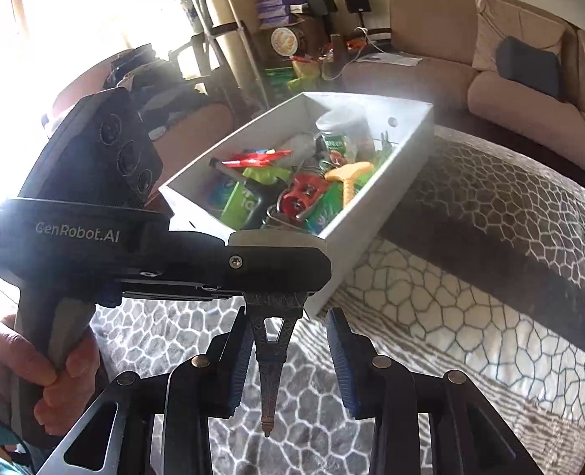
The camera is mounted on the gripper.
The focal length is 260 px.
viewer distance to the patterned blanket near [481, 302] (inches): 9.4
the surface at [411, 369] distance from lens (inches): 8.6
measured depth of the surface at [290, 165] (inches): 17.4
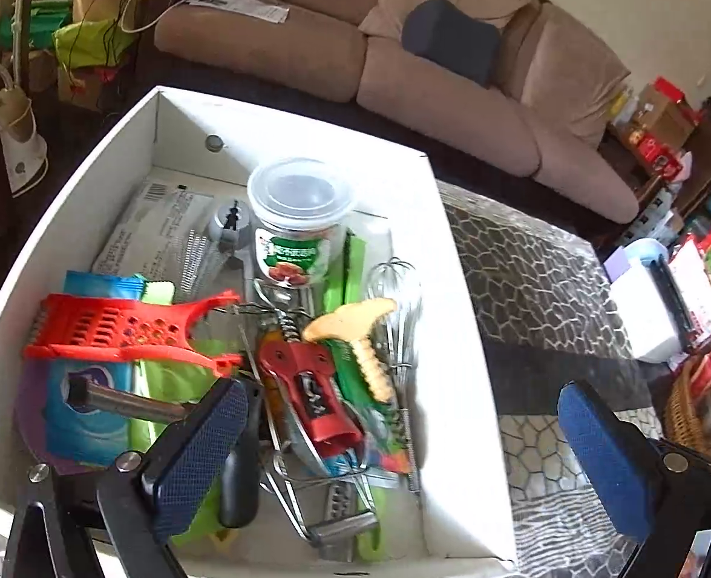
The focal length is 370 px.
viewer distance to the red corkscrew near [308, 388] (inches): 9.5
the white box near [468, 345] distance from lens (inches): 9.9
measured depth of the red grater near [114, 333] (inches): 7.4
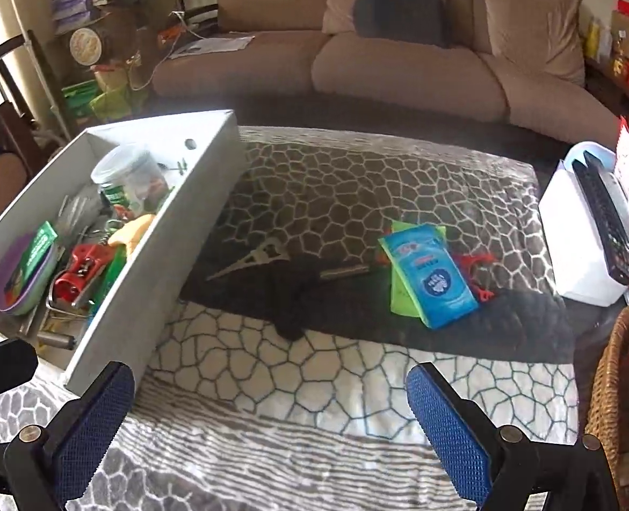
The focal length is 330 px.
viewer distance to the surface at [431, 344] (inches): 12.4
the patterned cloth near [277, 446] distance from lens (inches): 9.9
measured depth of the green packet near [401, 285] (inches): 13.9
